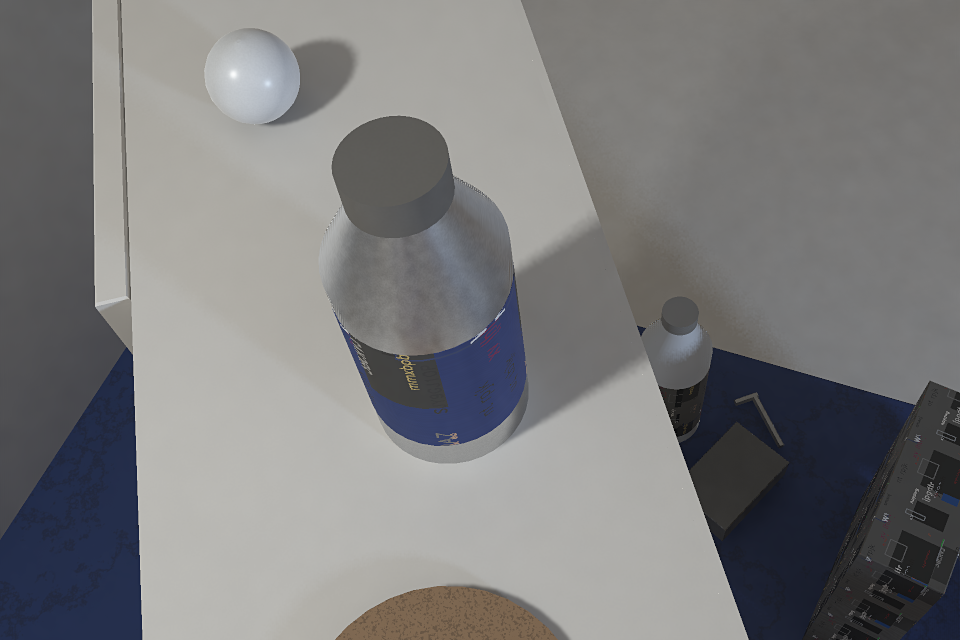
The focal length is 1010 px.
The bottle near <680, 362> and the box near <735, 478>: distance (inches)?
5.6
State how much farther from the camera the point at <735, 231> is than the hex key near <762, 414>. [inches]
43.3
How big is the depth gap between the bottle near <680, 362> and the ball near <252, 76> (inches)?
17.5
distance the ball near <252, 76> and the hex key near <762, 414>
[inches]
27.7
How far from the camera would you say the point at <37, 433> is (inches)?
39.6
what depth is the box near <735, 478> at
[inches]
36.4
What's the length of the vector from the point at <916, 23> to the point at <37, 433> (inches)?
83.5
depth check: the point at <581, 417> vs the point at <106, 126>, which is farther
point at <106, 126>
